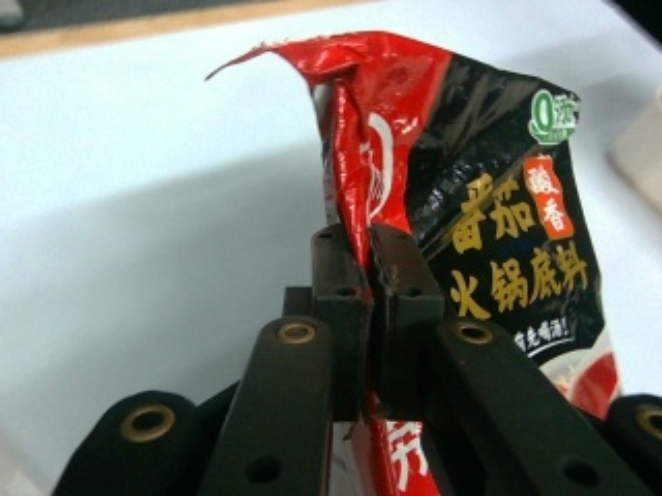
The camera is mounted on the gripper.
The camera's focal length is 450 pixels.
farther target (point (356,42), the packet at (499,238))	packet at (499,238)
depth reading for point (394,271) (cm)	8.6
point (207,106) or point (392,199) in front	point (392,199)
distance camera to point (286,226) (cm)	21.8
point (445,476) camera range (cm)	7.1
